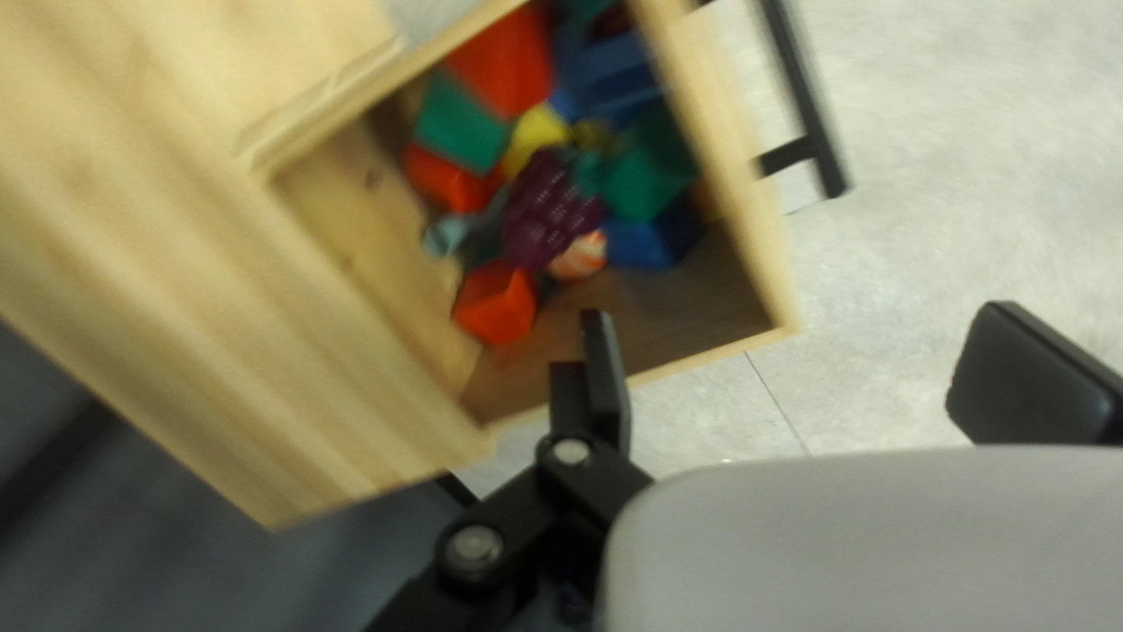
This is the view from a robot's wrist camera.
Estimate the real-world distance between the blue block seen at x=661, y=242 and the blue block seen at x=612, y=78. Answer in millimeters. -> 80
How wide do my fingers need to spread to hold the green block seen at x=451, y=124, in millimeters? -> 42
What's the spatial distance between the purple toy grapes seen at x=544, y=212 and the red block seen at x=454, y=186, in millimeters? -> 51
